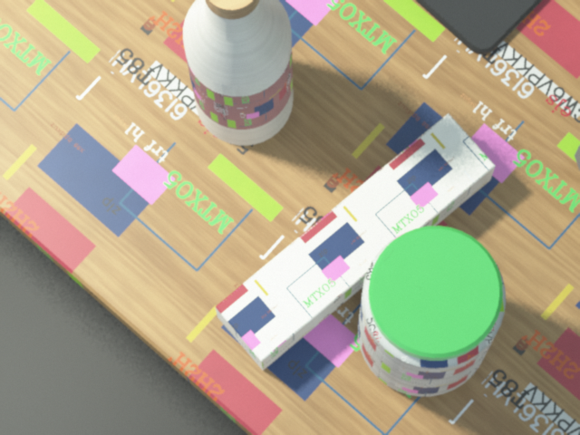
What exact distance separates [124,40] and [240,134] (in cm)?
10.2

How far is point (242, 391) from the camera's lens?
1353 millimetres

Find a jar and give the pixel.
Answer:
(430, 310)

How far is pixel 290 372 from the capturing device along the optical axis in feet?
4.45

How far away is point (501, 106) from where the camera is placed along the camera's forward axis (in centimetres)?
138.8

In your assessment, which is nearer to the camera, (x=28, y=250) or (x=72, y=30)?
(x=72, y=30)

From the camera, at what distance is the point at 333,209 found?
52.57 inches

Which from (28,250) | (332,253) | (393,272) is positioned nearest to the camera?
(393,272)

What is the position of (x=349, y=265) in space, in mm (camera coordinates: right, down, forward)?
(35, 28, 1328)

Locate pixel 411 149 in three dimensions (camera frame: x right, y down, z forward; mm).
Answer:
(72, -40, 1342)

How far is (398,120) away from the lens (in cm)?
138.7

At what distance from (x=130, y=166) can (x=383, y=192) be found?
159 millimetres

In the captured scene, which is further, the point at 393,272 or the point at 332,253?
the point at 332,253

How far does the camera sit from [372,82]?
1.39 meters

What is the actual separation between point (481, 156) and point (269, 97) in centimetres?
13.7

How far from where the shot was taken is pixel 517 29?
4.587ft

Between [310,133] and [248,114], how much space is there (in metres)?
0.08

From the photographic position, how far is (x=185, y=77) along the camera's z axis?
4.572 ft
